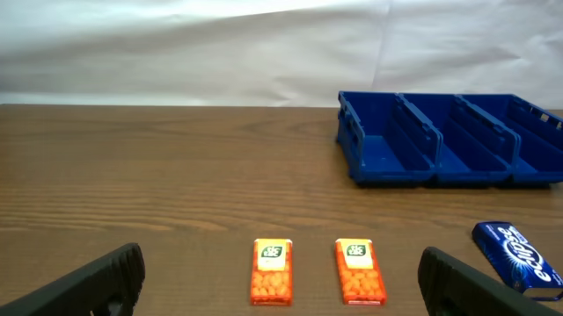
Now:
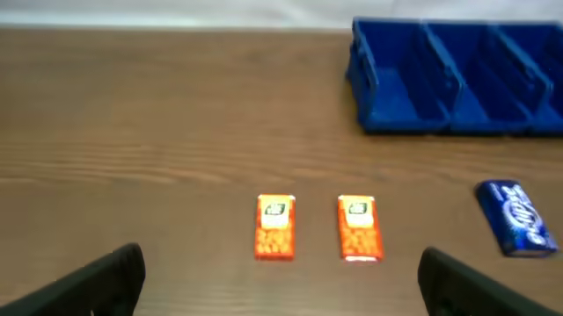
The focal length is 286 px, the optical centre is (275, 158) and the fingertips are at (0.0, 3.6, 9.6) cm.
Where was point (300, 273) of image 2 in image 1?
out of view
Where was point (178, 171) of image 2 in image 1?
[174, 220]
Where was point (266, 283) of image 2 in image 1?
out of view
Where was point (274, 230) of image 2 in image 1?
[271, 273]
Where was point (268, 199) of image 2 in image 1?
[265, 243]
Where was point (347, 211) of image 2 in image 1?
[346, 253]
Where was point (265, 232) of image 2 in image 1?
[261, 275]
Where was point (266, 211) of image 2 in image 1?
[262, 253]
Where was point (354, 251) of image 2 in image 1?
[356, 293]
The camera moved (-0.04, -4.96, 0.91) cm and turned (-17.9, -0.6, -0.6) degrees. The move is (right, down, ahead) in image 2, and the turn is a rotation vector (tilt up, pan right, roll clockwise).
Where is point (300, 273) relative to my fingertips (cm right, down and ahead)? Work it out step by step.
Match in image 1: out of view, so can't triangulate
Depth ~ 26.1 cm
Right of the camera = (x - centre x) * depth / focal length = (300 - 275) * 26.1 / 286 = 2.3 cm
Down from the camera = (y - centre y) * depth / focal length = (273 - 158) * 26.1 / 286 = 10.5 cm
Offset = (right, down, depth) - fingertips = (2.3, 10.5, 26.1) - (0.0, 3.6, 9.6) = (2.3, 6.9, 16.5) cm
Between the fingers? no
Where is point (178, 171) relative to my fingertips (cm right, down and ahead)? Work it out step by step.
Match in image 1: (174, 220)
Lens distortion: small
With the camera's turn undone = (174, 220) rotated by (17.9, 0.6, 0.6) degrees = (179, 129)
Shift in y = 129 - 171 = -42 px
Pixels from centre = 129 - 158 = -29 px
Depth = (focal length * move down - pixels from centre * move ahead) / shift = (286 * (-4.96) - (-29) * 0.91) / (-42) = (-1418.56 - (-26.39)) / (-42) = -1392.17 / (-42) = 33.1 cm
Right of the camera = (x - centre x) * depth / focal length = (178 - 275) * 33.1 / 286 = -11.2 cm
Down from the camera = (y - centre y) * depth / focal length = (171 - 158) * 33.1 / 286 = 1.5 cm
Offset = (right, down, depth) - fingertips = (-11.2, 1.5, 33.1) - (0.0, 3.6, 9.6) = (-11.2, -2.1, 23.5) cm
Between the fingers? no
